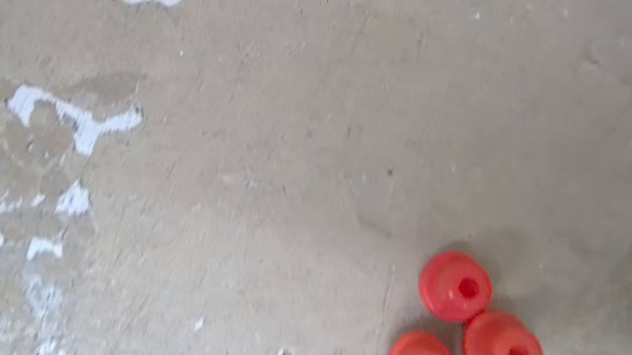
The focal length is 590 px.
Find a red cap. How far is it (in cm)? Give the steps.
Position in the image: (501, 346)
Edges: (463, 350), (539, 344)
Apparent size = √((539 − 463)² + (350 − 344)²) = 76 px
Actual size ≈ 2.7 cm
Distance from the camera = focal length × actual size ÷ apparent size = 590 × 2.7 ÷ 76 = 21.0 cm
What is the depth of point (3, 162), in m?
0.26
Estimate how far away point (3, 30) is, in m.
0.27
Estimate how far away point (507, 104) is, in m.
0.26
